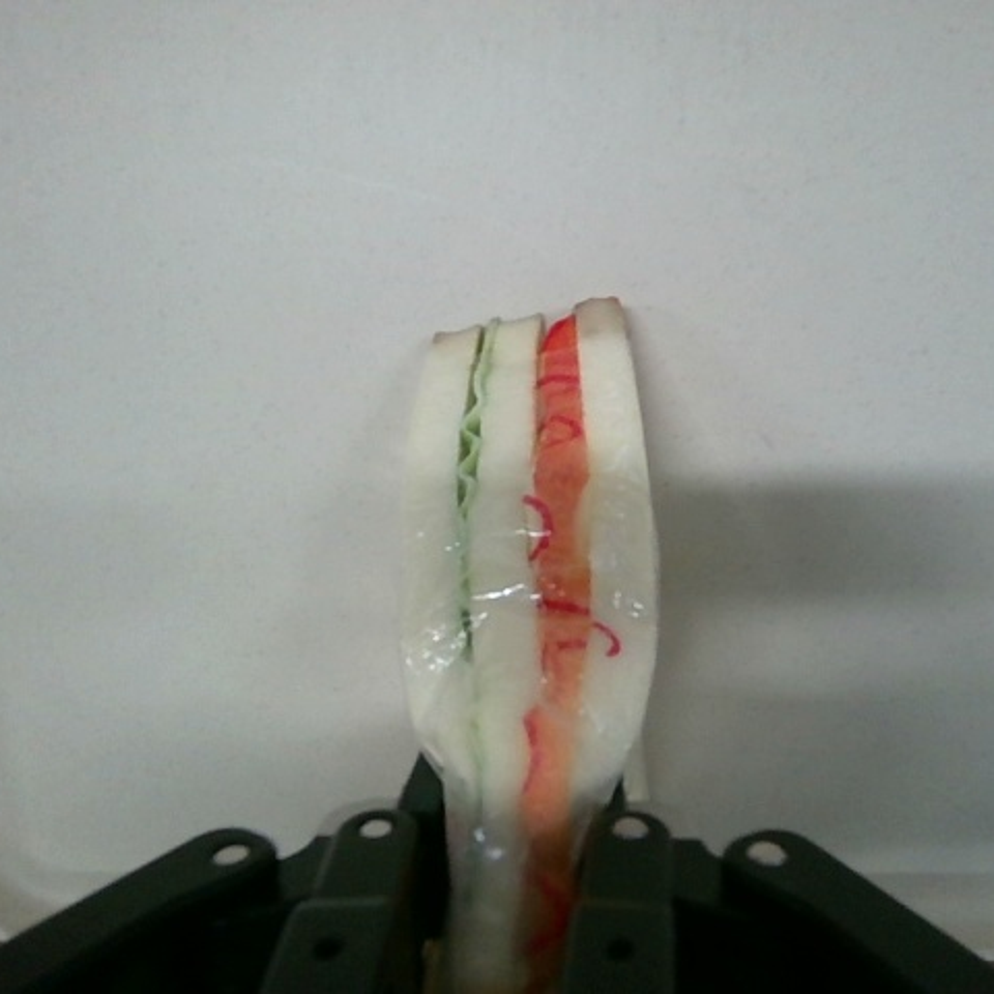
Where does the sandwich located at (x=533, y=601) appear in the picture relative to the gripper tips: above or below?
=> above
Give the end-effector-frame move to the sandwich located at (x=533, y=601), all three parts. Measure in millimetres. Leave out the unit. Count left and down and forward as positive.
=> [-2, -39, -14]
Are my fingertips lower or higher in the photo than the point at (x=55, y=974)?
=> higher
